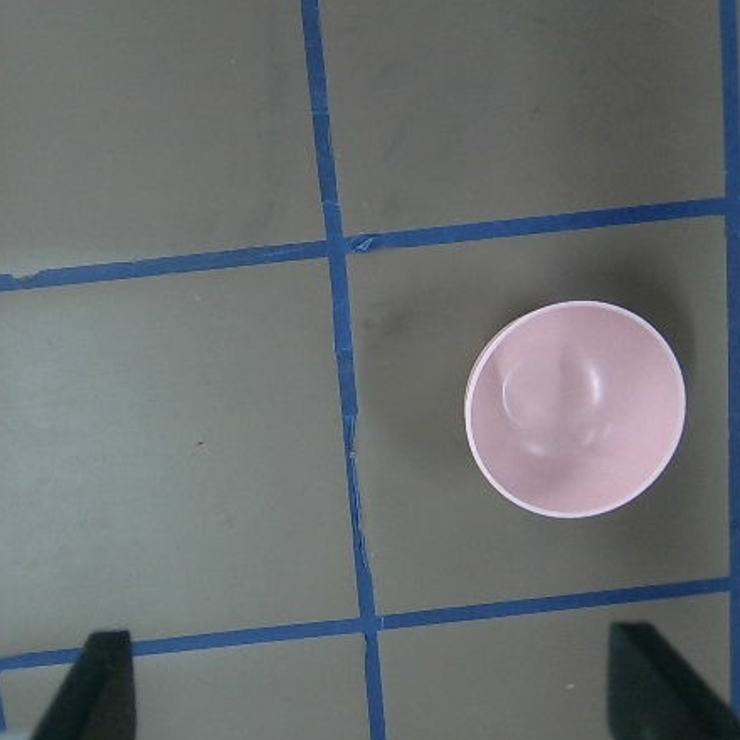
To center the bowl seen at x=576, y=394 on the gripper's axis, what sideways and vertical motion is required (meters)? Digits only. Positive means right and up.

[+0.147, +0.007]

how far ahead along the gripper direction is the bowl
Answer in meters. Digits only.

0.316

